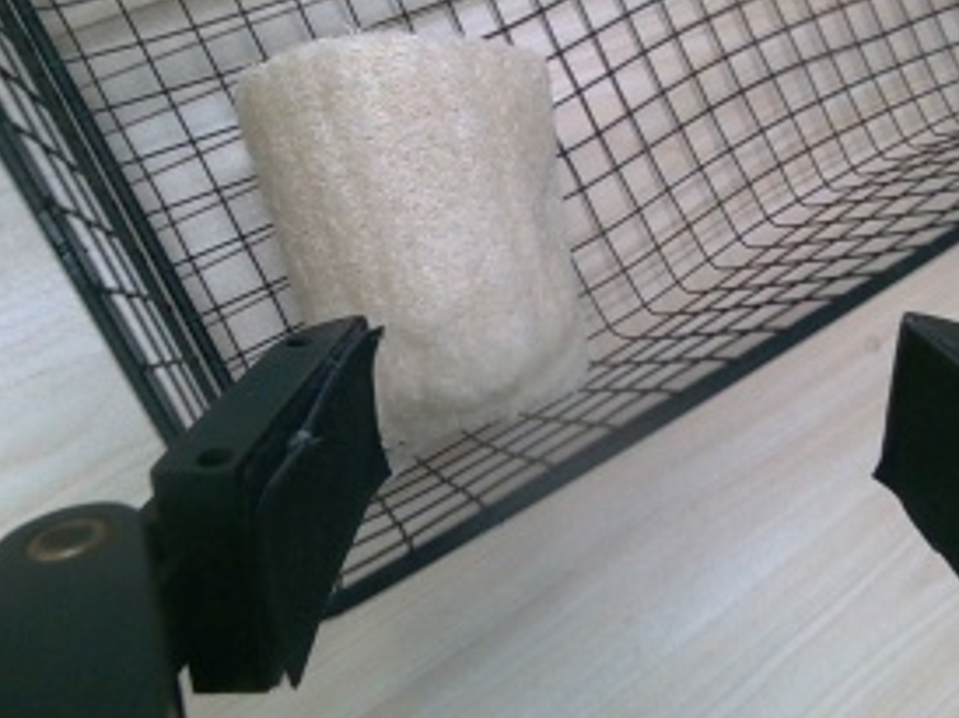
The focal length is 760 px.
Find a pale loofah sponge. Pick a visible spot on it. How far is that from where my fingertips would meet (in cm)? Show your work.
Where the fingertips would meet: at (625, 366), depth ~ 11.4 cm
Pale loofah sponge: at (397, 124), depth ~ 13.6 cm
Ahead = object depth - fingertip depth = 13.6 - 11.4 = 2.2 cm
Right of the fingertips ~ -3.9 cm
Down from the fingertips ~ -4.2 cm
Total distance = sqrt(ahead**2 + right**2 + down**2) = sqrt(2.2**2 + (-3.9)**2 + (-4.2)**2) = 6.1 cm
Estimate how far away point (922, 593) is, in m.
0.258
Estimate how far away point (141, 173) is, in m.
0.180
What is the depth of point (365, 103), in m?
0.135
